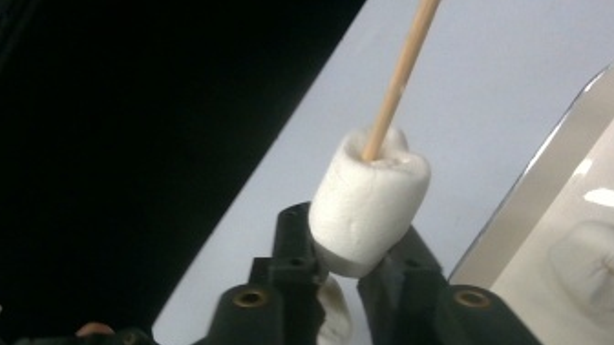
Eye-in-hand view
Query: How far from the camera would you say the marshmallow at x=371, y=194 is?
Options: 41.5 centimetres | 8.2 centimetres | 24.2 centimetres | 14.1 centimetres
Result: 8.2 centimetres
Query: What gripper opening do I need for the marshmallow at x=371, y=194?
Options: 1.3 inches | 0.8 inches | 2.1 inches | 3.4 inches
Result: 0.8 inches
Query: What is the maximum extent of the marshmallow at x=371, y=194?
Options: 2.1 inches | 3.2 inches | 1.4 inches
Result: 1.4 inches
